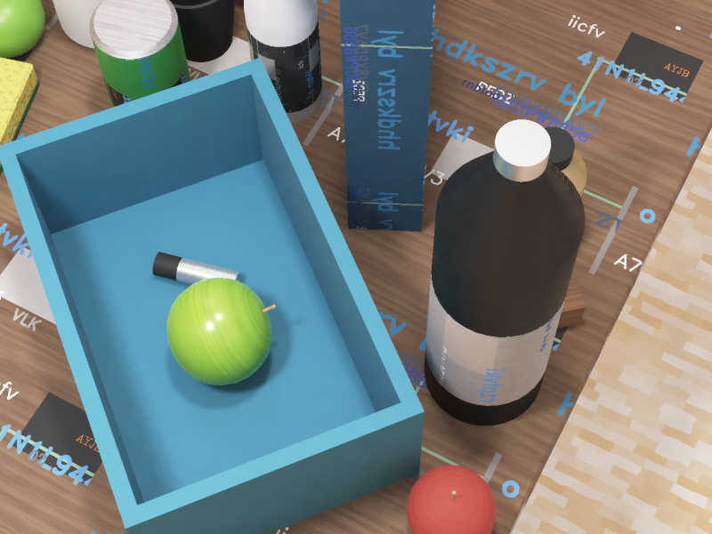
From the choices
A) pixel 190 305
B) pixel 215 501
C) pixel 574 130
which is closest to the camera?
pixel 215 501

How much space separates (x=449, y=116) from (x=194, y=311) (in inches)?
11.62

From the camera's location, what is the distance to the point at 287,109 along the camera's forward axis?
3.598 ft

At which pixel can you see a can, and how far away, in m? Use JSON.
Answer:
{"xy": [138, 48], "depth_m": 1.001}

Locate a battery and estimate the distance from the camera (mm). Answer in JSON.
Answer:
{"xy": [189, 270], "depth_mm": 1030}

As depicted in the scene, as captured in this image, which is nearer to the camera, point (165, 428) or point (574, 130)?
point (165, 428)

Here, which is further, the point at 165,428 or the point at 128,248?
the point at 128,248

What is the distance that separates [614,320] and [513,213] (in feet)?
0.987

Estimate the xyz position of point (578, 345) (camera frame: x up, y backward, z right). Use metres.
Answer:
(-0.059, -1.019, 0.167)

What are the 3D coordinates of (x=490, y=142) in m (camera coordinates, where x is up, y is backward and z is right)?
(0.101, -1.103, 0.109)

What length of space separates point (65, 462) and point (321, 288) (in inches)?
8.97

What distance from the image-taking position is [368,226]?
1.062 m

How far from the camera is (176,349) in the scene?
3.145 feet

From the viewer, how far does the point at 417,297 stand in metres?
1.039

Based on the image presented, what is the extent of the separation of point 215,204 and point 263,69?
133 millimetres

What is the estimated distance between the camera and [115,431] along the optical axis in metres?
0.920

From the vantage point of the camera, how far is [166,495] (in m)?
0.845

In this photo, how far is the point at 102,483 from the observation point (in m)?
0.974

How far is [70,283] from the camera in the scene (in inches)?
41.17
